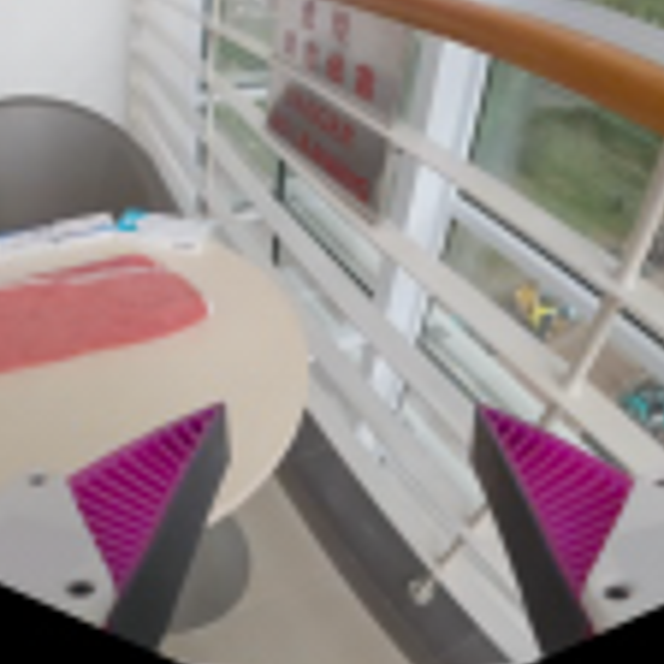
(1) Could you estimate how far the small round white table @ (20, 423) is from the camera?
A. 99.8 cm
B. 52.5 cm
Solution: B
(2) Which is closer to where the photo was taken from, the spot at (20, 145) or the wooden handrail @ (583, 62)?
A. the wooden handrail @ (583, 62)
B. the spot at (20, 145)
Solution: A
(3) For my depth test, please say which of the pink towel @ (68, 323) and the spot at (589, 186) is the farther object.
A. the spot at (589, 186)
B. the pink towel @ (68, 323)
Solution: A
